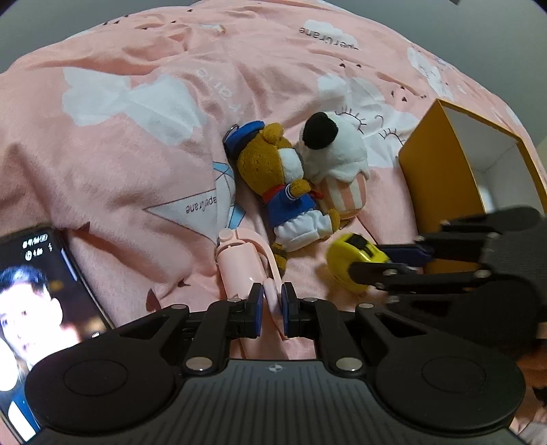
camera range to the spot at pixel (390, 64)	49 centimeters
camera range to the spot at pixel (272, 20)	45 centimeters
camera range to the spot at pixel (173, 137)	17 centimeters
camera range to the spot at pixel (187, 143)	18 centimeters
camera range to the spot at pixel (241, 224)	24 centimeters
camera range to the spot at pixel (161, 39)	25 centimeters
